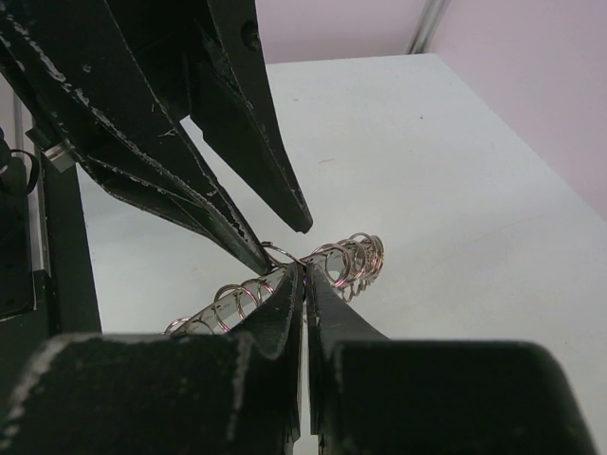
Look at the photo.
Q: What's the distance from my viewpoint to pixel x=214, y=124? Roughly is fine.
A: 0.15 m from the camera.
Q: What's the distance from my viewpoint to pixel x=139, y=35? Roughly is fine.
A: 0.12 m from the camera.
Q: What's the distance from my viewpoint to pixel x=274, y=171? Roughly is fine.
A: 0.15 m from the camera.
